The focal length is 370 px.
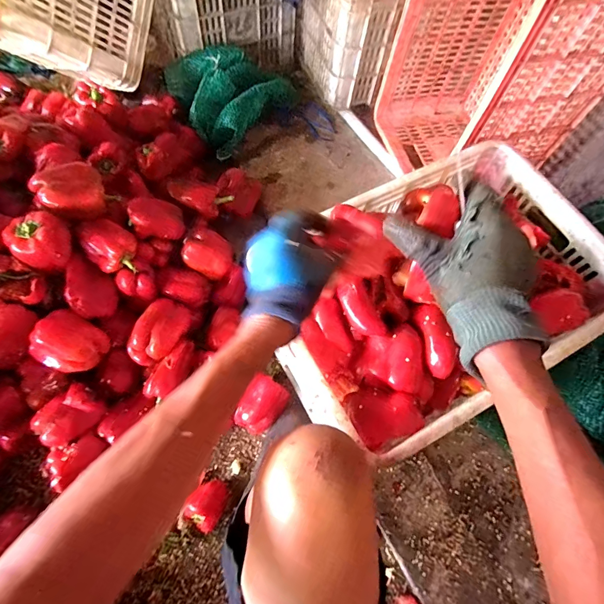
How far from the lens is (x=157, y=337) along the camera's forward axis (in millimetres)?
706

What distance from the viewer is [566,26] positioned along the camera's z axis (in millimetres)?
571

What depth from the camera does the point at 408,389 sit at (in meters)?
0.507

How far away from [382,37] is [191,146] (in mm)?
538

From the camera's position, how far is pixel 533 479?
27.5cm

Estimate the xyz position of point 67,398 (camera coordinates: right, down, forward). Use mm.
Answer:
(-424, 175, 673)

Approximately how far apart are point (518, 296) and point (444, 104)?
38.18 inches

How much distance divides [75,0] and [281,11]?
0.496 meters

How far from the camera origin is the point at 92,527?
0.803ft

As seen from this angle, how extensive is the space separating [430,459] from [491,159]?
0.577 m

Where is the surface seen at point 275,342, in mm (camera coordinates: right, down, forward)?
(-25, 38, 353)

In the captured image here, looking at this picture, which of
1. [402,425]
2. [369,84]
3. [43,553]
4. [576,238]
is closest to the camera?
[43,553]

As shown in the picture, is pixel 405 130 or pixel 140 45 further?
pixel 405 130

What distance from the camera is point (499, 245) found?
0.993 ft

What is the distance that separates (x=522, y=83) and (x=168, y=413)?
2.512 ft

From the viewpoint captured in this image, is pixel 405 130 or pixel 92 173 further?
pixel 405 130

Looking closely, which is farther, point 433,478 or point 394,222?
point 433,478

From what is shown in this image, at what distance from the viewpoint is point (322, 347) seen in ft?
1.689

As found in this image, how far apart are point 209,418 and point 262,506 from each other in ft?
0.258

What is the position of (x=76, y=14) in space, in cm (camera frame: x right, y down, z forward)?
(-47.8, -61.0, 79.1)

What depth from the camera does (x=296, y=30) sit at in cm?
106.4

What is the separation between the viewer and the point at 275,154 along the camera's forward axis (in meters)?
1.021

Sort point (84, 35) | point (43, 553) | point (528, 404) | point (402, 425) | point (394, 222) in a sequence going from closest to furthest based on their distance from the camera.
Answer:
1. point (43, 553)
2. point (528, 404)
3. point (394, 222)
4. point (402, 425)
5. point (84, 35)
